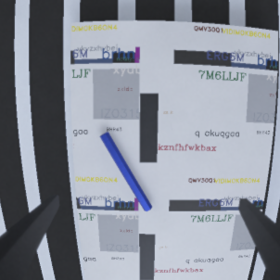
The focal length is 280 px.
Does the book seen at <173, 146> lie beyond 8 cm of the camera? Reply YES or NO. YES
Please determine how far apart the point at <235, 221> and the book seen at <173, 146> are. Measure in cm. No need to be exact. 7
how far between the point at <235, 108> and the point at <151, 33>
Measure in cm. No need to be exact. 7
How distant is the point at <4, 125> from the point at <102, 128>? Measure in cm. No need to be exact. 9
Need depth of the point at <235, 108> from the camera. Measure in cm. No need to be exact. 18
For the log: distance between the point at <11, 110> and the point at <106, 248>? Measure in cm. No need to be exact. 13
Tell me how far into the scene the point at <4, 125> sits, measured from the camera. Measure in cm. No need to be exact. 21
